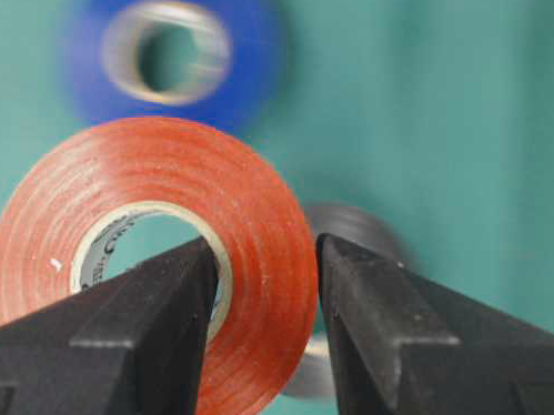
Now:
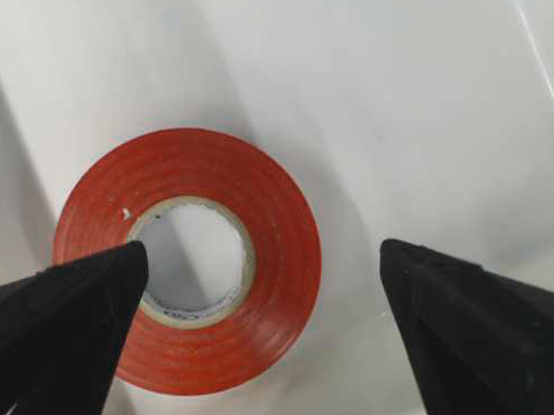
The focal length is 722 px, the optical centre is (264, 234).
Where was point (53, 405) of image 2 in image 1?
on the gripper
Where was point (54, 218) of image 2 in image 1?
out of view
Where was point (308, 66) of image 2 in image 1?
out of view
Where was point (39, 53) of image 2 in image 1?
out of view
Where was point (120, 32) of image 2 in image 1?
out of view
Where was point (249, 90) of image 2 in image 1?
out of view
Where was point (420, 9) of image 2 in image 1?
out of view
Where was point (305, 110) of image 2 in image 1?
out of view
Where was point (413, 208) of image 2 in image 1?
out of view
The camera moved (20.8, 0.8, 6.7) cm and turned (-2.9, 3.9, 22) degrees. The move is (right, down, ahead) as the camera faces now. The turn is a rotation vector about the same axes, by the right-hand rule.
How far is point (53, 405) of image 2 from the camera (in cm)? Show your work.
Match in image 1: it moves with the camera, so can't triangulate
Depth: about 12.3 cm
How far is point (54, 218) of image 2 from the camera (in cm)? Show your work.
Match in image 1: out of view, so can't triangulate
Depth: about 21.4 cm
